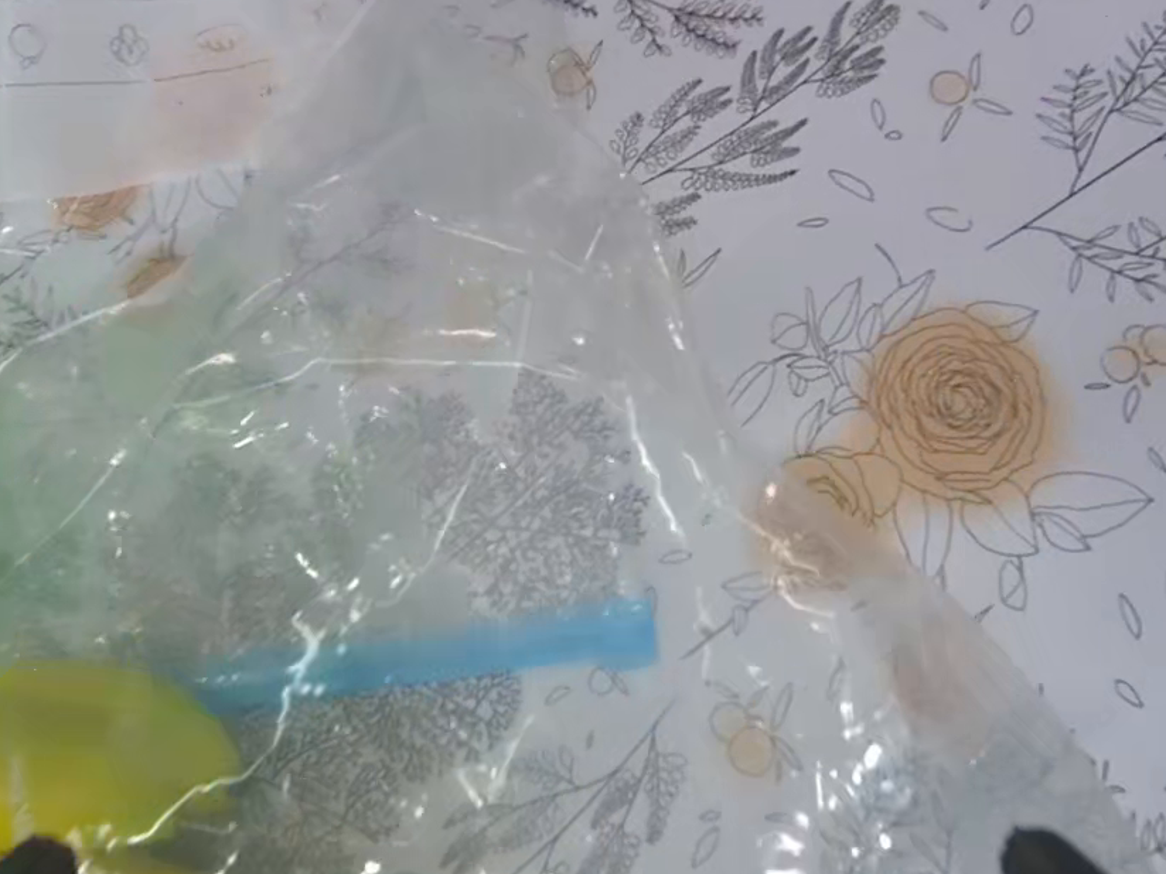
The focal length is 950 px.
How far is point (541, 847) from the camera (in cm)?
21.7
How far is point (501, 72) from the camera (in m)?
0.269
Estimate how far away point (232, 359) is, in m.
0.260
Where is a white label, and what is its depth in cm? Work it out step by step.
Position in the image: (54, 94)
Edges: (124, 1), (134, 184)
Size in pixels = sqrt((134 - 124)**2 + (184 - 1)**2) = 183 px
Physical size ~ 5.8 cm
Distance = focal length * physical size / size in pixels = 950 * 5.8 / 183 = 30.1 cm
